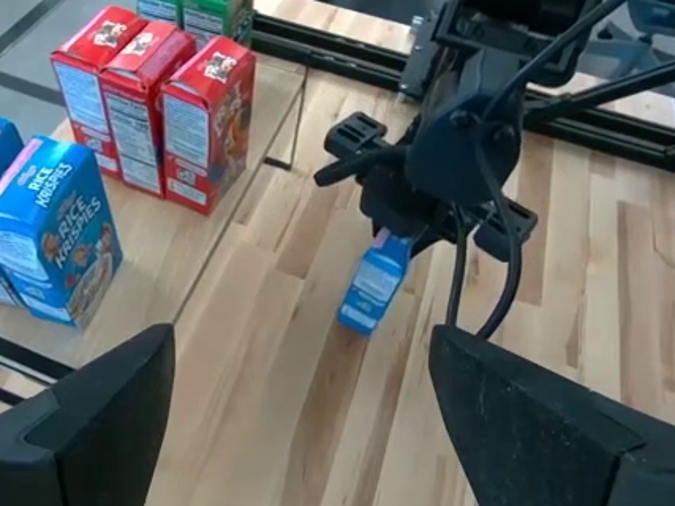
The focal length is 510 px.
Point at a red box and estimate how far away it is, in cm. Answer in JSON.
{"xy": [152, 57], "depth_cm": 36.6}
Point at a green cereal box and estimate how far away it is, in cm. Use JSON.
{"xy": [222, 5], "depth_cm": 42.7}
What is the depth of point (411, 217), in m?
0.379
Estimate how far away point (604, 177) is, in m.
0.719
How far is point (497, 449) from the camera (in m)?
0.081
